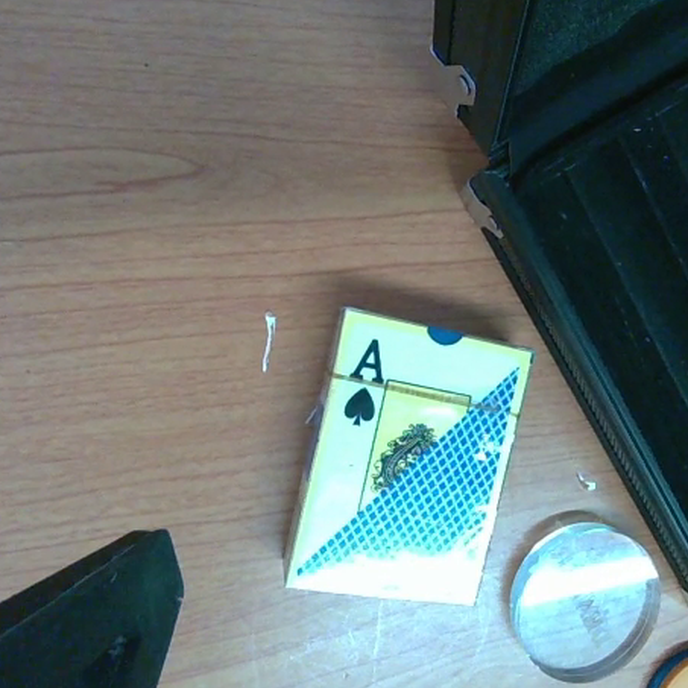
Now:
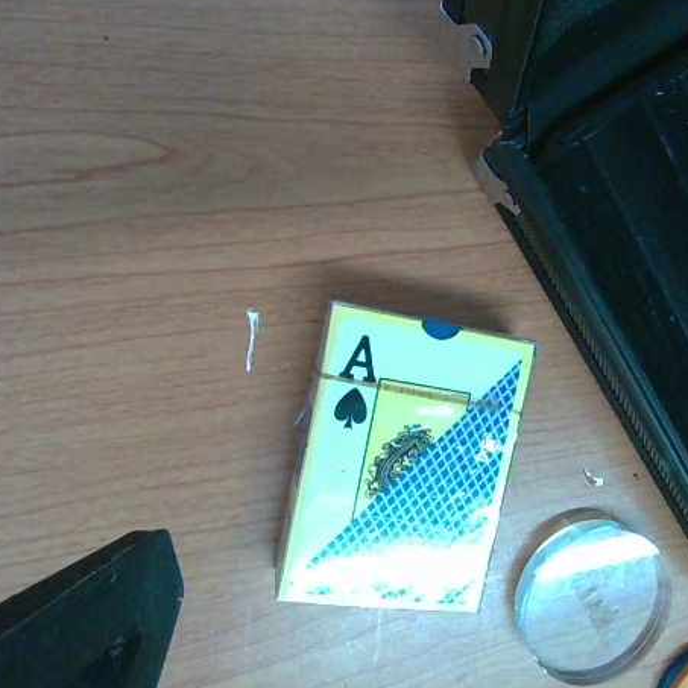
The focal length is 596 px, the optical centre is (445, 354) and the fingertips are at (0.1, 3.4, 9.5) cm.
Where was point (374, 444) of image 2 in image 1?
[380, 441]
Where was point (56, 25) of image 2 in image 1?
[103, 53]
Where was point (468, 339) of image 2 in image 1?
[470, 345]
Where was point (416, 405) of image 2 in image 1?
[421, 406]
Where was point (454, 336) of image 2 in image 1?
[457, 342]
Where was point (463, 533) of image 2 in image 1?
[462, 529]
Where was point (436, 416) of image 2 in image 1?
[439, 417]
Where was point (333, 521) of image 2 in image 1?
[340, 513]
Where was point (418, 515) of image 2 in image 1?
[420, 510]
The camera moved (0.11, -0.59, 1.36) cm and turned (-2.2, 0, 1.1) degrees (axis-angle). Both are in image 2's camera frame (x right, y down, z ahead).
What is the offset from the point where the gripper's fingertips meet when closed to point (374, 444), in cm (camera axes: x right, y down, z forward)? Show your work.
Match in image 1: (380, 441)
Lens distortion: small
With the camera's turn undone = (380, 441) rotated by (2.2, 0, -1.1) degrees = (382, 419)
Shift in y = 419 - 444 = -25 px
Pixels from centre = 419 - 354 = 65 px
Depth = (focal length × move down - pixels from centre × move ahead) / shift = (596 × (-0.59) - 65 × 1.36) / (-25) = (-351.64 - 88.4) / (-25) = -440.04 / (-25) = 17.6 cm
Right of the camera = (x - centre x) × depth / focal length = (374 - 445) × 17.6 / 596 = -2.1 cm
Down from the camera = (y - centre y) × depth / focal length = (444 - 354) × 17.6 / 596 = 2.7 cm
Offset = (right, down, depth) - fingertips = (-2.1, 2.7, 17.6) - (0.1, 3.4, 9.5) = (-2.2, -0.7, 8.1) cm
Between the fingers? no
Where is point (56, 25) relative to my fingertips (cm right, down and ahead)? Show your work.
Match in image 1: (103, 53)
Lens distortion: small
With the camera's turn undone = (103, 53) rotated by (2.2, 0, -1.1) degrees = (90, 31)
Shift in x = 90 - 56 = 34 px
Pixels from centre = 90 - 445 = -355 px
Depth = (focal length × move right - pixels from centre × move ahead) / shift = (596 × 0.11 - (-355) × 1.36) / 34 = (65.56 - (-482.8)) / 34 = 548.36 / 34 = 16.1 cm
Right of the camera = (x - centre x) × depth / focal length = (56 - 445) × 16.1 / 596 = -10.5 cm
Down from the camera = (y - centre y) × depth / focal length = (25 - 354) × 16.1 / 596 = -8.9 cm
Offset = (right, down, depth) - fingertips = (-10.5, -8.9, 16.1) - (0.1, 3.4, 9.5) = (-10.6, -12.3, 6.6) cm
Between the fingers? no
